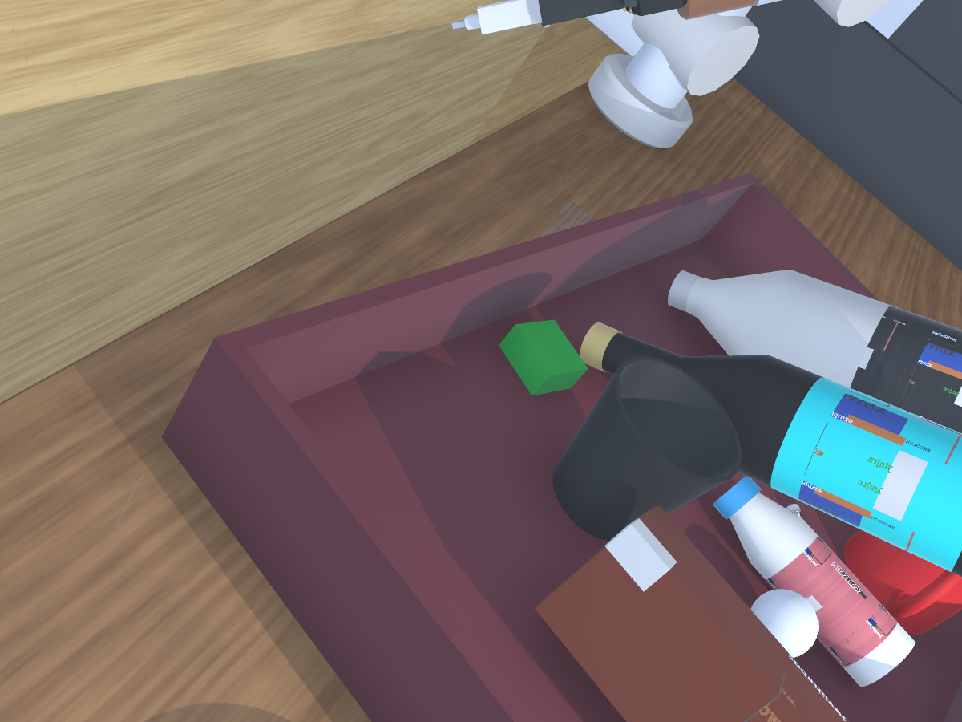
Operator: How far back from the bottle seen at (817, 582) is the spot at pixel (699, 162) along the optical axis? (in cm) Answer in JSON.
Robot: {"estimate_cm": 43.6}
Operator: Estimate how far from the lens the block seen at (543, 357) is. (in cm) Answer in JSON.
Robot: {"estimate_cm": 64.5}
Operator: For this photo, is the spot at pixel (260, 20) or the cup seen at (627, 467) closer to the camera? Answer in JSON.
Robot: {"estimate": "cup seen at (627, 467)"}
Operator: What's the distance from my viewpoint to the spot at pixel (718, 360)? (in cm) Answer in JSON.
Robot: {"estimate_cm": 64.2}
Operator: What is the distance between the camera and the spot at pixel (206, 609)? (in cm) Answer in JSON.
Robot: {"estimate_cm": 43.9}
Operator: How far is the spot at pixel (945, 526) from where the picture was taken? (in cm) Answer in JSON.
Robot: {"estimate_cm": 55.7}
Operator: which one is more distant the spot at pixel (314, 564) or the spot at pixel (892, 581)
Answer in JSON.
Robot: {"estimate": "spot at pixel (892, 581)"}
